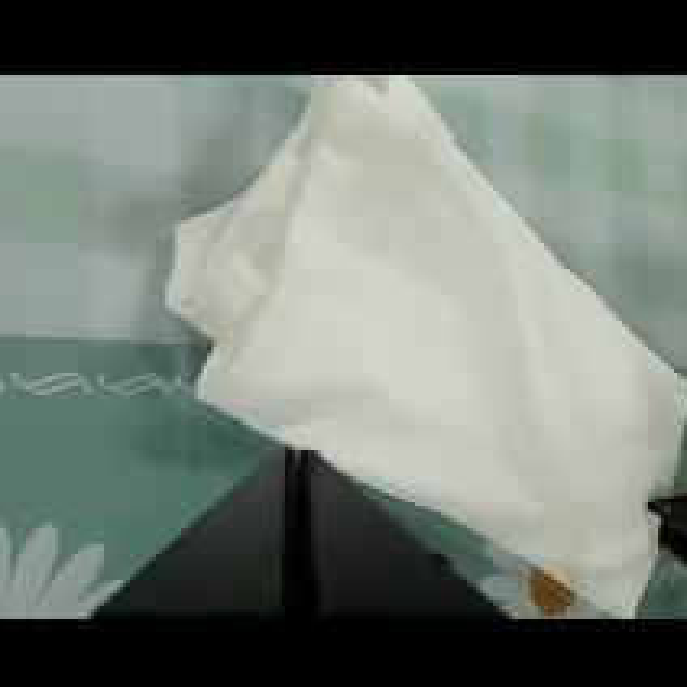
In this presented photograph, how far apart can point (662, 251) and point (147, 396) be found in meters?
0.39

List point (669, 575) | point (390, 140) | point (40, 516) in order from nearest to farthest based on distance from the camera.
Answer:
point (40, 516)
point (390, 140)
point (669, 575)

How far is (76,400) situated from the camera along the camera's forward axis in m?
0.32

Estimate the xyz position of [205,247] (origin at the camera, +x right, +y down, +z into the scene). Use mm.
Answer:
(-62, -43, 349)

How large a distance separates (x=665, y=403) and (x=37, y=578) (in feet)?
1.31

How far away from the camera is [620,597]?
0.47 metres

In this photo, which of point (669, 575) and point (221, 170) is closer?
point (221, 170)

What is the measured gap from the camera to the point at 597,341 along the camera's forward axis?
481 millimetres

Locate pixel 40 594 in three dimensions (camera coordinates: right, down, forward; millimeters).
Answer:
(-119, 99, 299)

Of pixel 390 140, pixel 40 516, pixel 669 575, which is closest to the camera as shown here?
pixel 40 516

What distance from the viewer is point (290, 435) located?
14.14 inches

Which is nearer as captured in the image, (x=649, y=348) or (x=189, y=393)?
(x=189, y=393)

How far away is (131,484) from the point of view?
0.33 metres

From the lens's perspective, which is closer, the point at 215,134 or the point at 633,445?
the point at 215,134

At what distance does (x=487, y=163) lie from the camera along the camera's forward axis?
466 millimetres

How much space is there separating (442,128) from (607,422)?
0.20 m

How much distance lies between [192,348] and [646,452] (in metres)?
0.31

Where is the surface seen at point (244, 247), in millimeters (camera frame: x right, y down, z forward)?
(-45, -44, 355)

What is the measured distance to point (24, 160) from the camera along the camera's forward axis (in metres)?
0.31

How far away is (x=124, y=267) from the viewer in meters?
0.33

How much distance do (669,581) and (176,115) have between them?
42.5 cm

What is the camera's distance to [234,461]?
0.35m

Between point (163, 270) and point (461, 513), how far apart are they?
0.20 m
